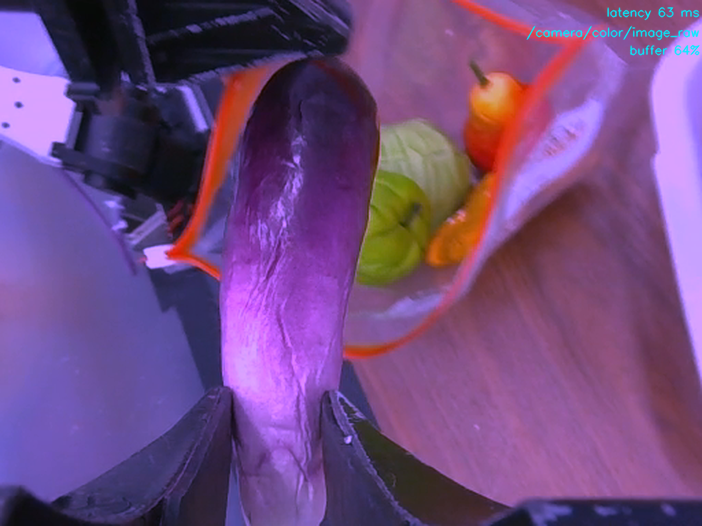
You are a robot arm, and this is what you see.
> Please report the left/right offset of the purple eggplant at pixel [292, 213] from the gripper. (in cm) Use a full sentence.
I need to move sideways to line up with the purple eggplant at pixel [292, 213], and the move is 0.4 cm to the right.
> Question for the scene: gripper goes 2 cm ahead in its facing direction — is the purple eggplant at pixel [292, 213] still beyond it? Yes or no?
yes
